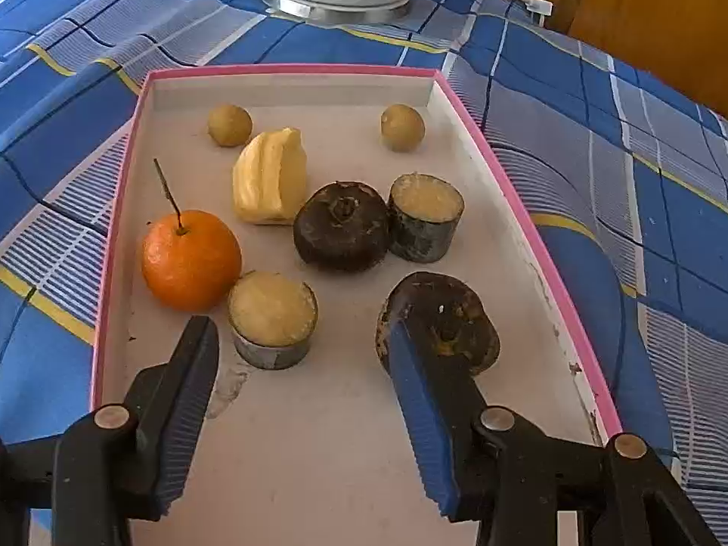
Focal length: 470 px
**With the tray at column 303, row 540 as the goal, is the required motion of the cut sugarcane stub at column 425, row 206 to the left or to the right in the image?**
Left

**Does the cut sugarcane stub measure wider than 2 in? (Y/N)**
N

**If the gripper picked up the tray at column 303, row 540, would it bring it closer to the camera or farther from the camera to place it at the cut sugarcane stub?**
Farther

